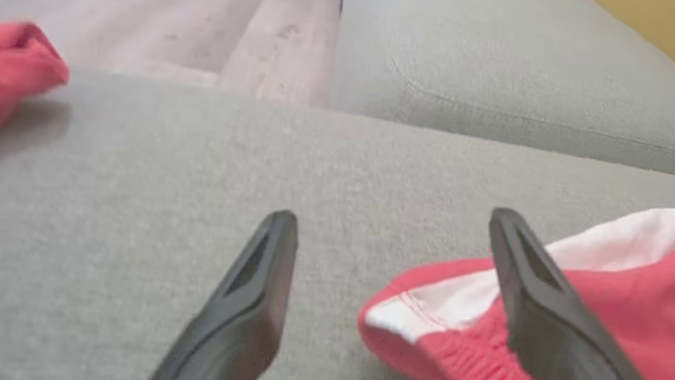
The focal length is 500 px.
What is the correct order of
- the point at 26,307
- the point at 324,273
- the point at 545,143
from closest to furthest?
the point at 26,307
the point at 324,273
the point at 545,143

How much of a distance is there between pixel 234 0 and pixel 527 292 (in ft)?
5.46

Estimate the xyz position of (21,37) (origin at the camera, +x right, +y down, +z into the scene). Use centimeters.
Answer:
(-15.8, -7.7, 26.2)

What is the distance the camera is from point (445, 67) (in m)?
0.53

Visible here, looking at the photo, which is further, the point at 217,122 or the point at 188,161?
the point at 217,122

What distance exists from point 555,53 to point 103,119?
0.53 metres

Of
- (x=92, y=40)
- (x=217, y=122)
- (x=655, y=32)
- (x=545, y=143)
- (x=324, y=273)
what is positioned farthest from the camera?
(x=92, y=40)

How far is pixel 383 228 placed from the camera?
0.23m

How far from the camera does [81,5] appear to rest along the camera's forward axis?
1317mm

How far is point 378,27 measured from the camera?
65.0 cm

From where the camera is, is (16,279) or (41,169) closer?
(16,279)

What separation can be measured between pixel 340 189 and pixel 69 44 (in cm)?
111.0

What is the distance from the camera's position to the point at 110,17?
1.30m

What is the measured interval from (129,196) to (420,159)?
159mm

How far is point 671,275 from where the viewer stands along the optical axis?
183 mm

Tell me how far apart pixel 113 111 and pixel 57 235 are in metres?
0.10

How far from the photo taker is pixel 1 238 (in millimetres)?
191

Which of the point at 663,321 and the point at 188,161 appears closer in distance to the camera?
the point at 663,321

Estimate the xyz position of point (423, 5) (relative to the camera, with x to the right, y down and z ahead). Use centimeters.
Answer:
(12.3, -26.1, 68.8)

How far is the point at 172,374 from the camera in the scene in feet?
0.23

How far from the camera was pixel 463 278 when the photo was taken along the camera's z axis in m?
0.17

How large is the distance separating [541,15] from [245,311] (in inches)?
30.91

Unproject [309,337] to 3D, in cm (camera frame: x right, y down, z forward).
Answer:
(-0.9, 5.2, 17.5)
